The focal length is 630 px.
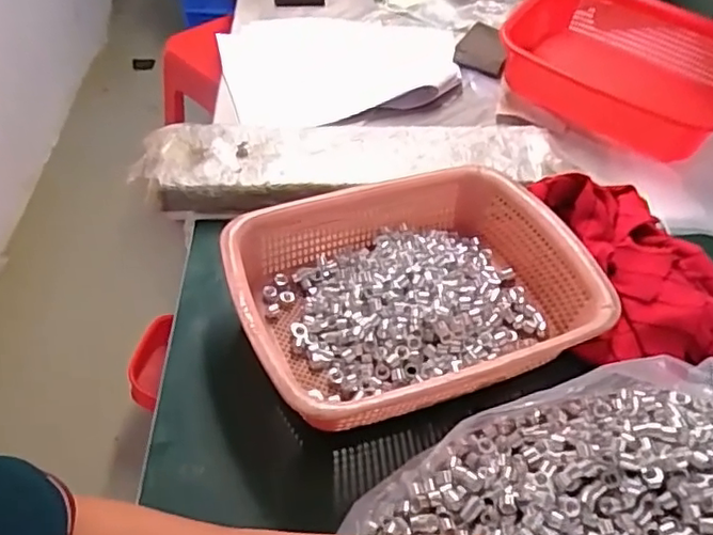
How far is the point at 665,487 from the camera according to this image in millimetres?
445

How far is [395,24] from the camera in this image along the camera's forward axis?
38.35 inches

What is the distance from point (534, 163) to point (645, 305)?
207 millimetres

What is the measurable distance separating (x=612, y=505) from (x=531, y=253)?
0.803ft

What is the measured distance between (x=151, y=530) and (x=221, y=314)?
0.22 meters

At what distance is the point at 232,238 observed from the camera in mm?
531

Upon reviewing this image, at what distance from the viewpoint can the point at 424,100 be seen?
32.55 inches

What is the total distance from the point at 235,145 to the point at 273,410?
297mm

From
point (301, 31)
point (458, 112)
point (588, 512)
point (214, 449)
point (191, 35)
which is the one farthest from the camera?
point (191, 35)

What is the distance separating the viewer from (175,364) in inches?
20.76

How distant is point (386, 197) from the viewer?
0.60 metres

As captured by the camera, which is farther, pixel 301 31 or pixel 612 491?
pixel 301 31

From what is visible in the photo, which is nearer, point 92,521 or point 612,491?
point 92,521

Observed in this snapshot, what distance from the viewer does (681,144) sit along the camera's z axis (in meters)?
0.78

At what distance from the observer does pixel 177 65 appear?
1.35m

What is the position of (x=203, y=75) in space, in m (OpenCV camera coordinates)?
(-0.320, -0.400, 1.309)

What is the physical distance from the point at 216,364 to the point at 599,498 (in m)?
0.31

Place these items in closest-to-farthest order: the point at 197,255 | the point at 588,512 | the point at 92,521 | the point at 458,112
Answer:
the point at 92,521 < the point at 588,512 < the point at 197,255 < the point at 458,112

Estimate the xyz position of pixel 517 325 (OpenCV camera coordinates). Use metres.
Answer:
(0.141, 0.051, 0.576)

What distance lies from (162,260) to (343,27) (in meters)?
0.99

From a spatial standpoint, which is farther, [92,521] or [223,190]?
[223,190]

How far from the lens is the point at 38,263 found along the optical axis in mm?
1672

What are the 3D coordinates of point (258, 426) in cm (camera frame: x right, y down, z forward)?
(-8.0, 12.9, 50.9)
